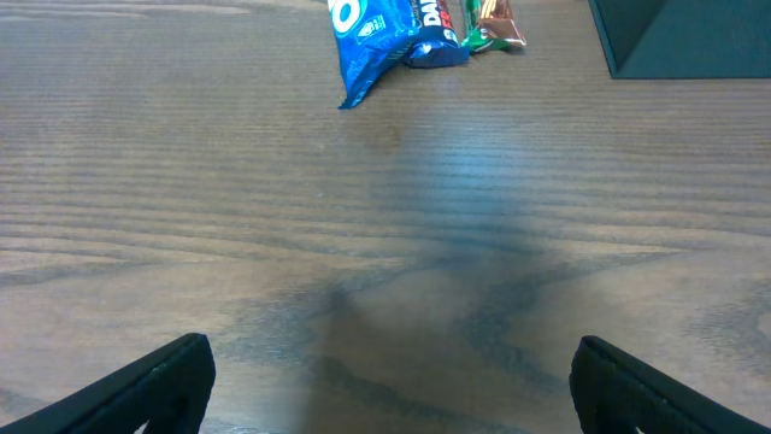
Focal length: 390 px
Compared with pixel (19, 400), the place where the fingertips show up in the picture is higher.
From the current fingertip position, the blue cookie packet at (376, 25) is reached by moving 6 millimetres left, 73 millimetres up and 148 millimetres forward.
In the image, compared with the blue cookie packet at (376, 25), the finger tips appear lower.
